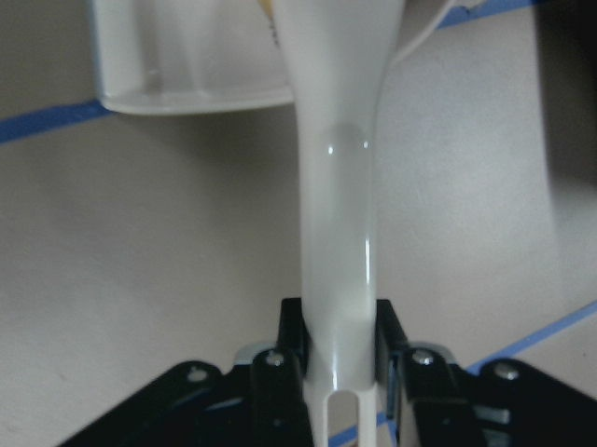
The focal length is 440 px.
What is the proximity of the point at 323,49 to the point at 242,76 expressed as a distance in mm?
109

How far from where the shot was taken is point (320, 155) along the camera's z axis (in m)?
0.134

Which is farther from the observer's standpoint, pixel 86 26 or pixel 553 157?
pixel 553 157

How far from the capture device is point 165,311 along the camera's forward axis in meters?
0.238

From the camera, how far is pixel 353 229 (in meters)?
0.136

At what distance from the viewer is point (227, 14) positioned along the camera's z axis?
219mm

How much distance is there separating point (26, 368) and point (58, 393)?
0.021 meters

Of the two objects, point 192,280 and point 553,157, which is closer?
point 192,280

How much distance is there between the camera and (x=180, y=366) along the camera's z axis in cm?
10.8

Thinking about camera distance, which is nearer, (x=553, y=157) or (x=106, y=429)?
(x=106, y=429)

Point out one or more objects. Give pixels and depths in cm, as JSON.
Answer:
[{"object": "brush handle", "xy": [338, 233], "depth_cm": 13.5}]

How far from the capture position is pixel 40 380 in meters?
0.224

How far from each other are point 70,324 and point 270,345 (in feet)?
0.497

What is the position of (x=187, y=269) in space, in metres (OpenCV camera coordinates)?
(-0.065, 0.026, 0.238)

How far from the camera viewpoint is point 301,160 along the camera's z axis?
0.457 feet

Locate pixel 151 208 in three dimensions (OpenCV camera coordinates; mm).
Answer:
(-80, -7, 225)

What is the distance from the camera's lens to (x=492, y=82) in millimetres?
277
